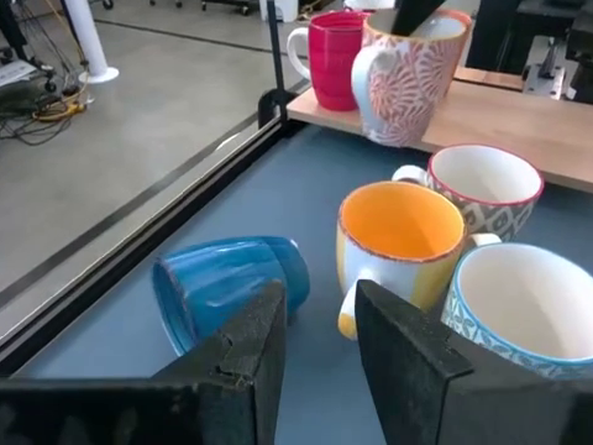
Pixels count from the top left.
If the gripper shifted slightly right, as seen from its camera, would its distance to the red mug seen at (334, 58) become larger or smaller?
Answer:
smaller
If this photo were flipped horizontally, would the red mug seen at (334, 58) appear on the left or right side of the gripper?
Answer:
left
